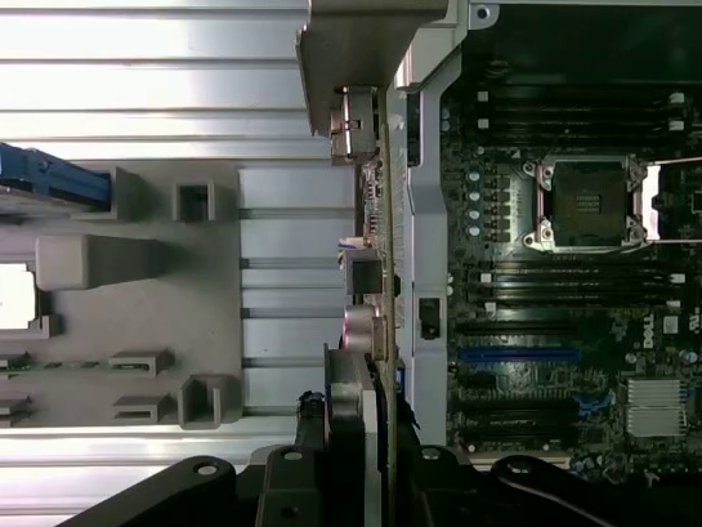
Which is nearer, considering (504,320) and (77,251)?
(77,251)

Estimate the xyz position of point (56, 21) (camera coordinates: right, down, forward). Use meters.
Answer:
(-0.235, -0.193, 0.390)

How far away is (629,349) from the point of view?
401mm

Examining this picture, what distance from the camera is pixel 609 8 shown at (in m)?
0.25

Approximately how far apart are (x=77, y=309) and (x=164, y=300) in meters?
0.07

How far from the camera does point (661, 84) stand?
15.45 inches

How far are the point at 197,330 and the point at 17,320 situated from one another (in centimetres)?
13.5

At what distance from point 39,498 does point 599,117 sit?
53.6 cm

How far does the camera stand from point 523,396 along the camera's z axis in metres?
0.40

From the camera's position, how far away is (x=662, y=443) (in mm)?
405

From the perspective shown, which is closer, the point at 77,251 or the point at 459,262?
the point at 77,251

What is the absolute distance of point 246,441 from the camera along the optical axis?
0.41m

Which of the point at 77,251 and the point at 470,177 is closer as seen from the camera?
the point at 77,251

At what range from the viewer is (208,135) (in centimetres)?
39.8

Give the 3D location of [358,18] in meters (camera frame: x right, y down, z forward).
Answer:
(0.001, -0.046, 0.094)

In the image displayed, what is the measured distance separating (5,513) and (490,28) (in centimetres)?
49.3

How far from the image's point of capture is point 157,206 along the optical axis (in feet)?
1.28

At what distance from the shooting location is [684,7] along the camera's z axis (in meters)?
0.25

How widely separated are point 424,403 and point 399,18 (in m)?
0.19

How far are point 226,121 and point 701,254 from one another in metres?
0.39

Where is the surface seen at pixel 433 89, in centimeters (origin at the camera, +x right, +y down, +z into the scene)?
(4.1, -8.7, 25.4)
